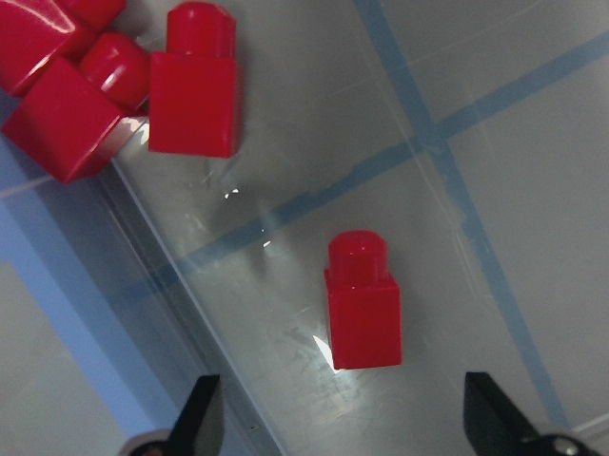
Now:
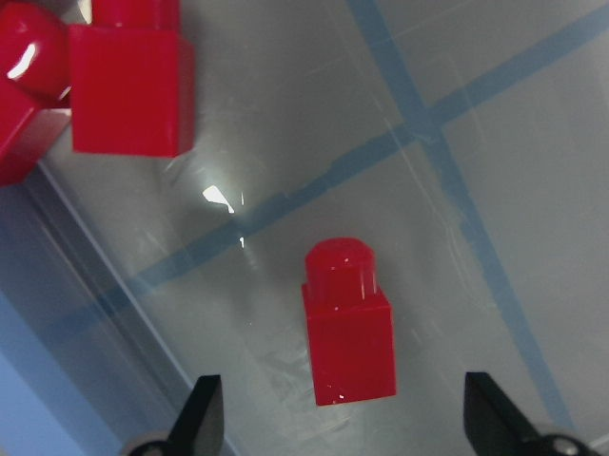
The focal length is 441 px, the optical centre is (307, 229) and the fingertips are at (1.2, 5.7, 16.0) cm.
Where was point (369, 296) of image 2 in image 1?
[381, 279]
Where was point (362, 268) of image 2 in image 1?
[376, 255]
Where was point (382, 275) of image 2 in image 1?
[392, 264]
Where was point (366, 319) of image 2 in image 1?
[379, 298]
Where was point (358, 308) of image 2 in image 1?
[372, 288]
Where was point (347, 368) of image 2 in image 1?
[361, 338]
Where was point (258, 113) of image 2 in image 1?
[292, 124]
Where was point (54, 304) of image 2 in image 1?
[120, 277]
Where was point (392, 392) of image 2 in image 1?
[398, 362]
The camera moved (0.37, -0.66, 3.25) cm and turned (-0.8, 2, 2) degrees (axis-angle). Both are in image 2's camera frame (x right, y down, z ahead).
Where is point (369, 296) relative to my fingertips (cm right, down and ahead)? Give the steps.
Same point in image 1: (381, 279)
Lens distortion: small
Without the rotation = (381, 279) rotated by (0.8, -2, -2) degrees = (367, 270)
Parallax in y = 270 − 296 = -26 px
Pixels from centre = 270 − 229 = 41 px
Depth = (focal length × move down − pixels from centre × move ahead) ÷ parallax = (441 × (-0.66) − 41 × 3.25) ÷ (-26) = (-291.06 − 133.25) ÷ (-26) = -424.31 ÷ (-26) = 16.3 cm
Right of the camera = (x − centre x) × depth ÷ focal length = (369 − 307) × 16.3 ÷ 441 = 2.3 cm
Down from the camera = (y − centre y) × depth ÷ focal length = (296 − 229) × 16.3 ÷ 441 = 2.5 cm
Offset = (right, down, depth) − fingertips = (2.3, 2.5, 16.3) − (1.2, 5.7, 16.0) = (1.1, -3.2, 0.3) cm
Between the fingers? no
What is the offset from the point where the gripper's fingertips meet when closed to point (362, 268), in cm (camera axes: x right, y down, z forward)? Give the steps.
Same point in image 1: (376, 255)
Lens distortion: small
Without the rotation = (376, 255) rotated by (0.8, -2, -2) degrees = (361, 247)
Parallax in y = 247 − 268 = -21 px
Pixels from centre = 247 − 229 = 18 px
Depth = (focal length × move down − pixels from centre × move ahead) ÷ parallax = (441 × (-0.66) − 18 × 3.25) ÷ (-21) = (-291.06 − 58.5) ÷ (-21) = -349.56 ÷ (-21) = 16.6 cm
Right of the camera = (x − centre x) × depth ÷ focal length = (362 − 307) × 16.6 ÷ 441 = 2.1 cm
Down from the camera = (y − centre y) × depth ÷ focal length = (268 − 229) × 16.6 ÷ 441 = 1.5 cm
Offset = (right, down, depth) − fingertips = (2.1, 1.5, 16.6) − (1.2, 5.7, 16.0) = (0.9, -4.2, 0.6) cm
Between the fingers? no
